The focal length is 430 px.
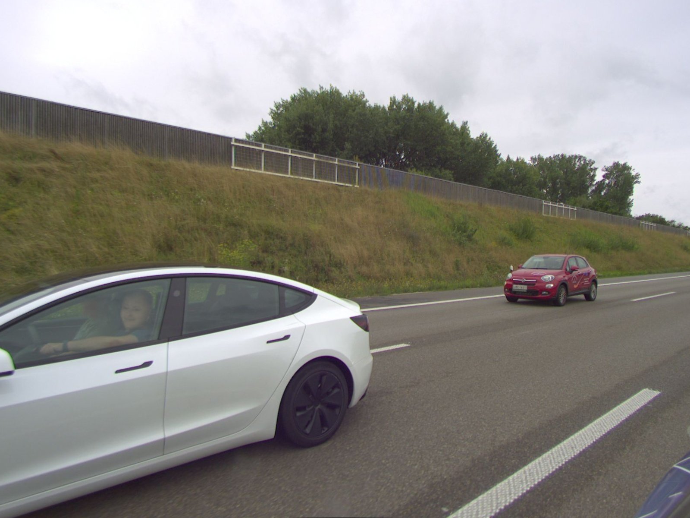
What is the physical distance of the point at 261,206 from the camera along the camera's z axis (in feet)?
76.6

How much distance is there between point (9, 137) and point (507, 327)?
833 inches

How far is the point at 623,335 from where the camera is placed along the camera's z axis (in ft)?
26.7

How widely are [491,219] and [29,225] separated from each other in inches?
1386

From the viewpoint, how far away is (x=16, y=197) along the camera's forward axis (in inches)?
627

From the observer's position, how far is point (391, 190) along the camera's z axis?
110 ft

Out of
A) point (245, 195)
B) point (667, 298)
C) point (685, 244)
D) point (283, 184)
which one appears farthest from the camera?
point (685, 244)

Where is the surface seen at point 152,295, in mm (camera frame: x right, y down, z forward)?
(-1209, 217, 2693)

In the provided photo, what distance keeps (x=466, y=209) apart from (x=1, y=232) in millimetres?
32870

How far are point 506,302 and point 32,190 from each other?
1802cm

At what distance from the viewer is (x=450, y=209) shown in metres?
36.7

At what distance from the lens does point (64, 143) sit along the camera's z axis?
1960 centimetres

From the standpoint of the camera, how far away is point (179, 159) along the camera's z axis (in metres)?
24.1

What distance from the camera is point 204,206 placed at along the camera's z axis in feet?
67.1

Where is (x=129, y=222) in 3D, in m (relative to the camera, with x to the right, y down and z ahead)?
(-8.88, -1.43, 17.56)

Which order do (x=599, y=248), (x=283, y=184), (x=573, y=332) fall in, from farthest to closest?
(x=599, y=248) > (x=283, y=184) > (x=573, y=332)

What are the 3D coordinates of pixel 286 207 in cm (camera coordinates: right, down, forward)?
(-333, -280, 2435)

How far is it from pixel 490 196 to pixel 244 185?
3029 centimetres

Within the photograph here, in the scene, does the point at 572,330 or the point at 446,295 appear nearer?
the point at 572,330

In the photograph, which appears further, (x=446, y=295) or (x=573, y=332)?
(x=446, y=295)

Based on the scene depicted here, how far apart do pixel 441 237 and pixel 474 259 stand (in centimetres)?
289

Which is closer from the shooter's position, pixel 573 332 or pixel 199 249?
pixel 573 332

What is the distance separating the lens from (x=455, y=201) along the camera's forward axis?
39.4 m
